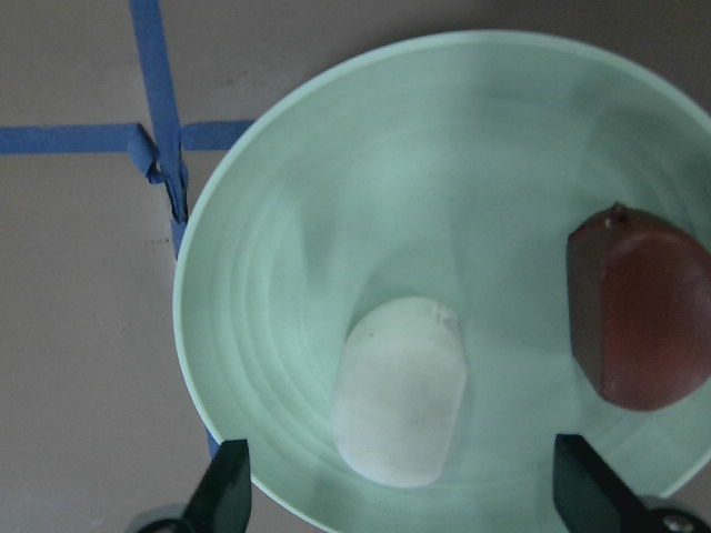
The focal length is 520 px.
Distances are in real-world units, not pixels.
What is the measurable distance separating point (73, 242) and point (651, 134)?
207mm

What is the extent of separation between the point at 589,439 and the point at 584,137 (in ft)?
0.40

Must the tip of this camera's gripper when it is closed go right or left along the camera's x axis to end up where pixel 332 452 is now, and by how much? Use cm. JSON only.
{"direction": "left", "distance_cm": 2.3}

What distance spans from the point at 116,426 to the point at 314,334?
109 mm

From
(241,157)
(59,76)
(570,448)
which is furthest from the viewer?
(59,76)

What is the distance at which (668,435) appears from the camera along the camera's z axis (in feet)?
0.63

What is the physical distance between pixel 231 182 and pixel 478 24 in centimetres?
9.2

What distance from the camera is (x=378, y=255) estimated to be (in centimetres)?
19.0

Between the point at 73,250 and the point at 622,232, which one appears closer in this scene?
the point at 622,232

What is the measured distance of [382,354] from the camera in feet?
0.55

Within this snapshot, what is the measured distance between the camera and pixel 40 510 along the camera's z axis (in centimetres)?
25.9

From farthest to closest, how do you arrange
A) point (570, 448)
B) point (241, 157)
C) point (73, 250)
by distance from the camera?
point (73, 250) > point (241, 157) > point (570, 448)

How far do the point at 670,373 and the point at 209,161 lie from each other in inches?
6.60

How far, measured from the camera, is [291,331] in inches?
7.99

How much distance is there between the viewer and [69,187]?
0.632ft

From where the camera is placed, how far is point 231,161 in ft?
0.51

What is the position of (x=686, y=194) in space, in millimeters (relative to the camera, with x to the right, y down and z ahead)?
(103, -23, 162)

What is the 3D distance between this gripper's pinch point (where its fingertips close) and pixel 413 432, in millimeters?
11

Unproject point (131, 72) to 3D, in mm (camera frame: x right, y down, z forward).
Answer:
(-77, -67, 175)

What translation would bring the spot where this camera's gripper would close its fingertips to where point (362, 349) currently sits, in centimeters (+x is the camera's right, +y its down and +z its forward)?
(-1.1, -3.0, 1.2)

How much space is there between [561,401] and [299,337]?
0.11m

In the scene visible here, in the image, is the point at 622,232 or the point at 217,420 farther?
the point at 217,420

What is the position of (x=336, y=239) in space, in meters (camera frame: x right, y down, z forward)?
(-0.008, -0.011, 0.188)

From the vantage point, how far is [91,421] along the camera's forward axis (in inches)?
9.24

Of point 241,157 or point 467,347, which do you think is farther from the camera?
point 467,347

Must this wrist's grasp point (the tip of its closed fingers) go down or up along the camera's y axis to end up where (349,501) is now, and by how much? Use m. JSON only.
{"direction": "down", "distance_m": 0.040}

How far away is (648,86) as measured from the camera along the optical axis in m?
0.14
